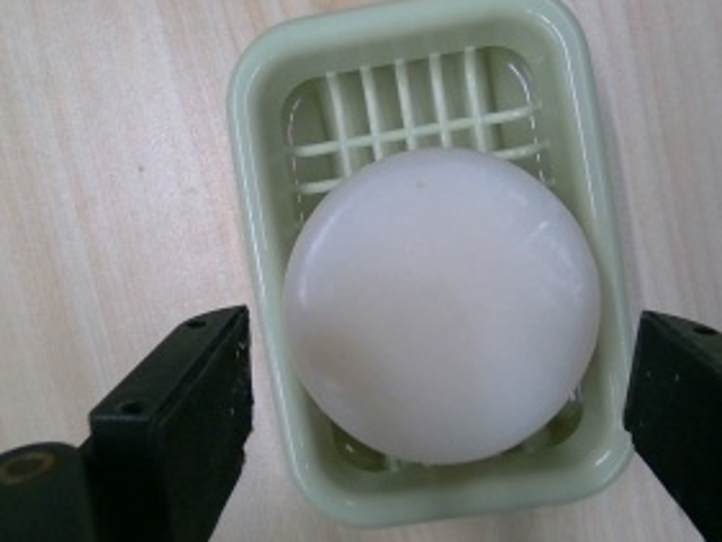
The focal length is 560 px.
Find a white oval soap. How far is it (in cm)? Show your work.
Pixel: (443, 296)
Endpoints: (283, 306), (597, 306)
Size in the image = 597 − 283 = 314 px
Actual size ≈ 6.3 cm
Distance = focal length × actual size / size in the image = 560 × 6.3 / 314 = 11.2 cm
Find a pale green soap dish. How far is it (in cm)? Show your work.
Pixel: (456, 68)
Endpoints: (255, 286), (615, 230)
Size in the image = √((615 − 255)² + (286 − 230)²) = 364 px
Actual size ≈ 8.3 cm
Distance = focal length × actual size / size in the image = 560 × 8.3 / 364 = 12.8 cm
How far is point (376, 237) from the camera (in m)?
0.11
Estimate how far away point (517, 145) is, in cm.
14.5
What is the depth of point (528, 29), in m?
0.12
